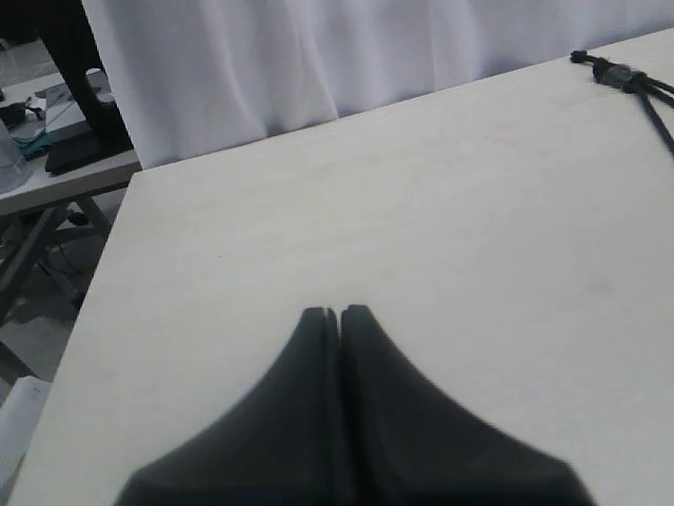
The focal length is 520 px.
Query: Next: the point at (180, 245) or the point at (399, 85), which is closer to the camera?
Result: point at (180, 245)
Query: Next: the point at (152, 414) or the point at (453, 152), which is closer to the camera?
Result: point at (152, 414)
Query: Next: the point at (102, 465) or the point at (509, 156), which is closer to the camera?
Result: point at (102, 465)
Query: what is distance of the point at (668, 154) to the camera
Answer in millimetres. Digits only.
Result: 451
Query: Determine the distance from the point at (102, 465) to the point at (152, 414). Answer in millimetres. Digits only.
Result: 40
